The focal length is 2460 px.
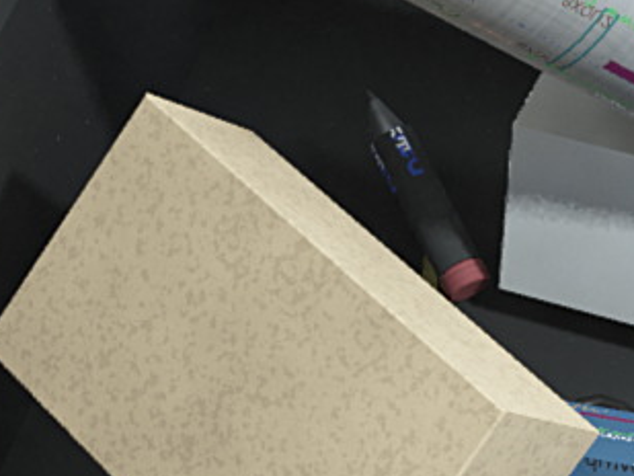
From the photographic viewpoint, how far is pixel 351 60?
101.9cm

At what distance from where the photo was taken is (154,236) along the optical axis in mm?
785

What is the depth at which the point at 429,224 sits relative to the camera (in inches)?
37.16

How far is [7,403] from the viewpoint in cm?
92.6

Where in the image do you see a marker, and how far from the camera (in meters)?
(425, 204), 0.946 meters

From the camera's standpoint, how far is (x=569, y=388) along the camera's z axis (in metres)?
0.929

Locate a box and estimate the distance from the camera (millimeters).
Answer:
(286, 397), 748 millimeters

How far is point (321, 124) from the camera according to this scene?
3.296ft

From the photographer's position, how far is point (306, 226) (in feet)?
2.510
